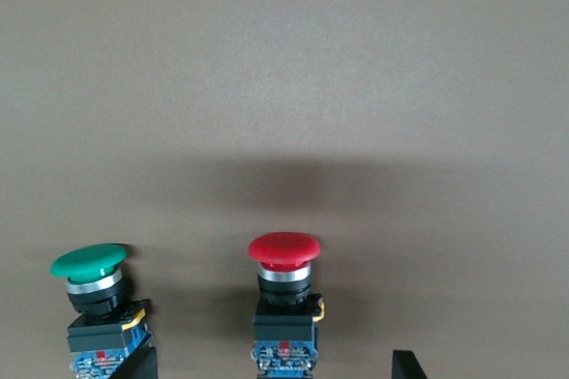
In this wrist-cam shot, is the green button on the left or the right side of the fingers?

Pretty sure it's left.

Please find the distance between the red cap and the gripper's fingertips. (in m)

approx 0.063 m

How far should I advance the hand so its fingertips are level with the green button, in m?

Looks like 0.053 m.

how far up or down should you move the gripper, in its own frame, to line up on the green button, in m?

0.027 m up.

